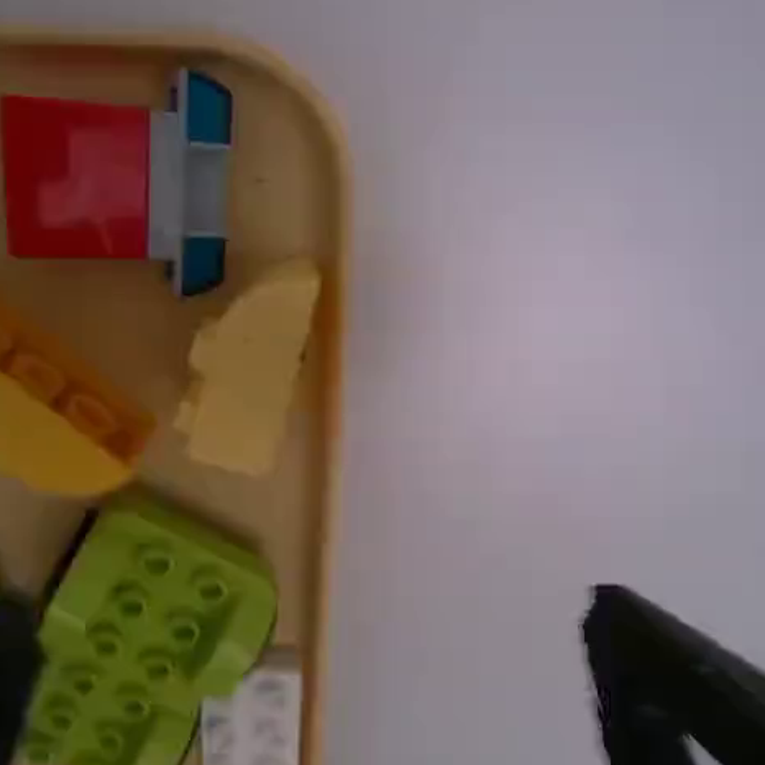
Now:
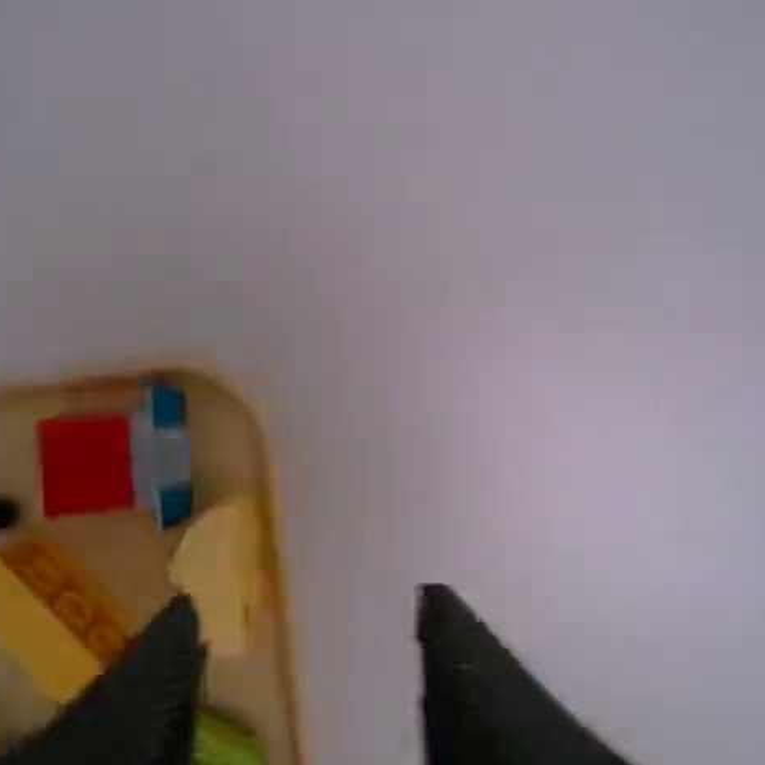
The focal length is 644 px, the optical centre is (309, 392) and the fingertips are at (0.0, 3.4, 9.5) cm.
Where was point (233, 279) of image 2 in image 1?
out of view
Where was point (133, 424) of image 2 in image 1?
[154, 127]
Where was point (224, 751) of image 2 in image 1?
[238, 576]
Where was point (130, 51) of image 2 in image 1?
out of view
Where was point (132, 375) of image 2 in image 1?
[141, 50]
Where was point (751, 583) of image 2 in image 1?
out of view
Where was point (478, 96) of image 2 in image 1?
out of view
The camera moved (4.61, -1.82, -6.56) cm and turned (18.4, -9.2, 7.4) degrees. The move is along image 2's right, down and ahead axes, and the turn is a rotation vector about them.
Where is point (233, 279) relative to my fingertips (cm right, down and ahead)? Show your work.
Same point in image 1: out of view, so can't triangulate
Depth by eye ≈ 23.2 cm
Right of the camera = (x − centre x) × depth ÷ focal length = (233 − 309) × 23.2 ÷ 644 = -2.7 cm
Down from the camera = (y − centre y) × depth ÷ focal length = (279 − 392) × 23.2 ÷ 644 = -4.1 cm
Offset = (right, down, depth) − fingertips = (-2.7, -4.1, 23.2) − (0.0, 3.4, 9.5) = (-2.7, -7.5, 13.7) cm
Between the fingers? no
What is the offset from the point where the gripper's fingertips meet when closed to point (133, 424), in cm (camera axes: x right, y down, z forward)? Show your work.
Same point in image 1: (154, 127)
Lens distortion: small
With the camera's turn undone = (154, 127) rotated by (-18.4, 9.2, -7.4) degrees = (251, 364)
Shift in x = 251 − 133 = 118 px
Pixels from centre = 251 − 309 = -58 px
Depth = (focal length × move right − pixels from centre × move ahead) ÷ shift = (644 × 4.61 − (-58) × (-6.56)) ÷ 118 = (2968.84 − 380.48) ÷ 118 = 2588.36 ÷ 118 = 21.9 cm
Right of the camera = (x − centre x) × depth ÷ focal length = (133 − 309) × 21.9 ÷ 644 = -6.0 cm
Down from the camera = (y − centre y) × depth ÷ focal length = (424 − 392) × 21.9 ÷ 644 = 1.1 cm
Offset = (right, down, depth) − fingertips = (-6.0, 1.1, 21.9) − (0.0, 3.4, 9.5) = (-6.0, -2.3, 12.4) cm
Between the fingers? no
